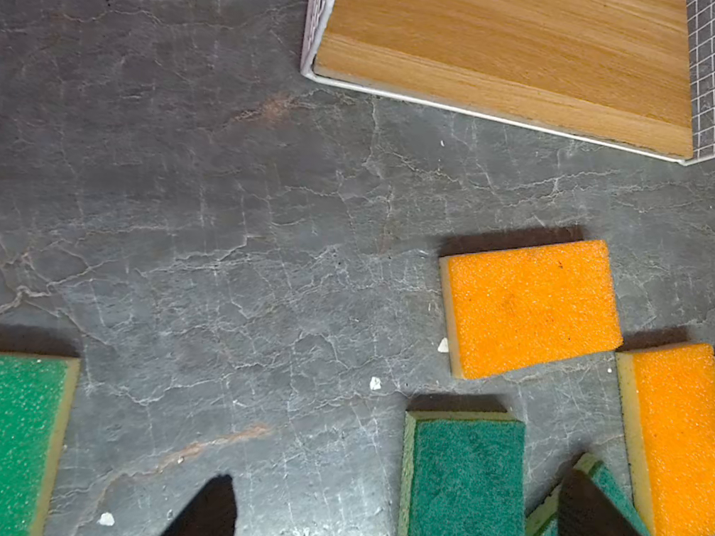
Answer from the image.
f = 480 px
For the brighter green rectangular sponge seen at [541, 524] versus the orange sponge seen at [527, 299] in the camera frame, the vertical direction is down.
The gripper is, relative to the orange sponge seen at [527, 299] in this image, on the left.
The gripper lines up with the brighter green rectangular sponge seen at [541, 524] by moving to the right.
